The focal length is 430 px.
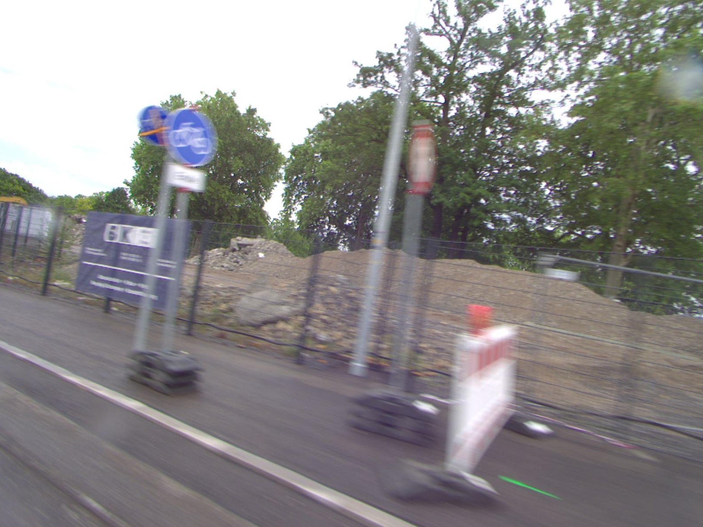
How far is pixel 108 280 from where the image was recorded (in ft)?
30.2

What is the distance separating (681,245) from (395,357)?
2662 cm

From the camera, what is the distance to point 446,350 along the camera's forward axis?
8032 mm

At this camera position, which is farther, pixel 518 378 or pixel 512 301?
pixel 512 301

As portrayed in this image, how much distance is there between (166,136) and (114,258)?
5.63 metres

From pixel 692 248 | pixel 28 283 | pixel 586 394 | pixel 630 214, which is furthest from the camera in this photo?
pixel 630 214

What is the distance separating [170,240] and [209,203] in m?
56.3

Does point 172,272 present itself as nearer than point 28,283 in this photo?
Yes

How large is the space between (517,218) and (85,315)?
26434 millimetres

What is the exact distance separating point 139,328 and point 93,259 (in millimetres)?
2395

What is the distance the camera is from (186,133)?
15.7 feet

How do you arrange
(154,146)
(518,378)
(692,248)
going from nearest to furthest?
(154,146), (518,378), (692,248)

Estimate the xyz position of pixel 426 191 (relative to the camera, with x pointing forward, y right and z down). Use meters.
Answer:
(4.46, 0.77, -0.71)

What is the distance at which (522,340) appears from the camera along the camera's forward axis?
12.4 m

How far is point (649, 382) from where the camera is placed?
342 inches

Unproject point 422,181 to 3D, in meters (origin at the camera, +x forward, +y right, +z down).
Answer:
(4.36, 0.71, -0.79)

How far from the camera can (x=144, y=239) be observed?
8833 mm

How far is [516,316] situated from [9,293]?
1791 cm

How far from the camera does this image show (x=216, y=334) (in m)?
8.42

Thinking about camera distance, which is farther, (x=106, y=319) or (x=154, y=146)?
(x=106, y=319)

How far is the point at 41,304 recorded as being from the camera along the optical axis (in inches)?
374

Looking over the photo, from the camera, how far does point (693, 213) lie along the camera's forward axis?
24.7 m

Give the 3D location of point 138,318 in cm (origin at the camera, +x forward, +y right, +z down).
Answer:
(934, -459, 115)
